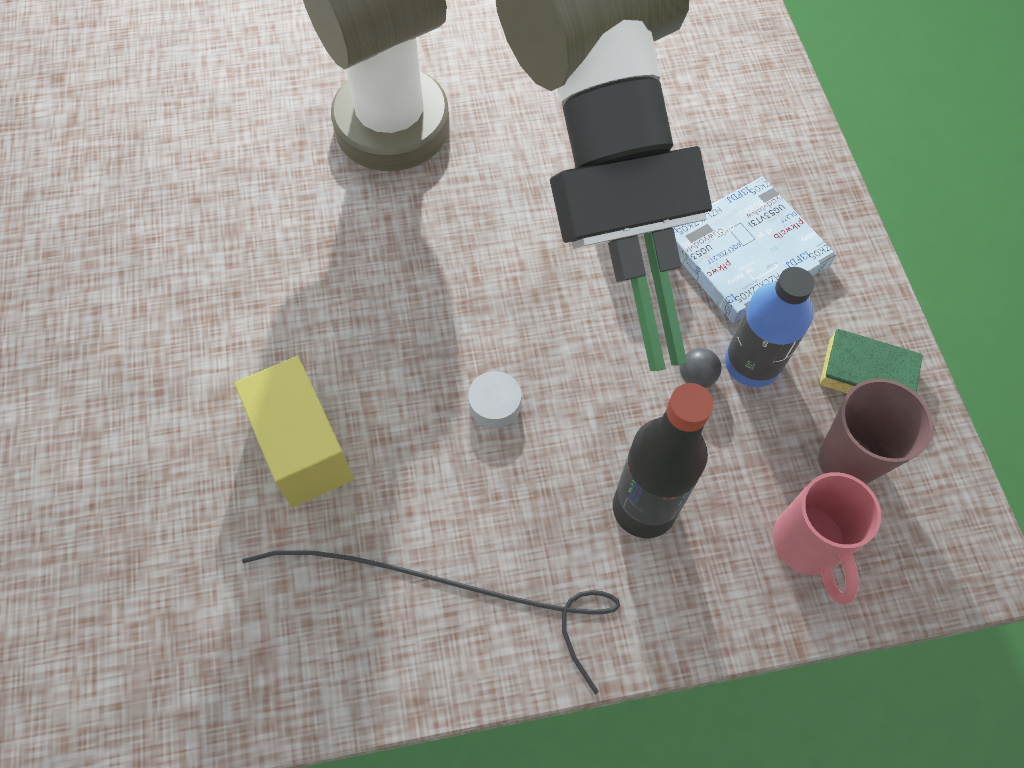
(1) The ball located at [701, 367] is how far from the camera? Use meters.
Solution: About 0.863 m.
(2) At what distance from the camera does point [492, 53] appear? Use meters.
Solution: About 1.087 m.
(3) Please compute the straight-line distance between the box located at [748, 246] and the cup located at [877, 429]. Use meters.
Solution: About 0.230 m.
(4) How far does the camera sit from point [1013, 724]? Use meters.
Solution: About 1.420 m.
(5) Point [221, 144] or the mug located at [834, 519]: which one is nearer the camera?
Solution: The mug located at [834, 519].
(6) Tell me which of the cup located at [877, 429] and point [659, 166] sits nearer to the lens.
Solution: Point [659, 166].
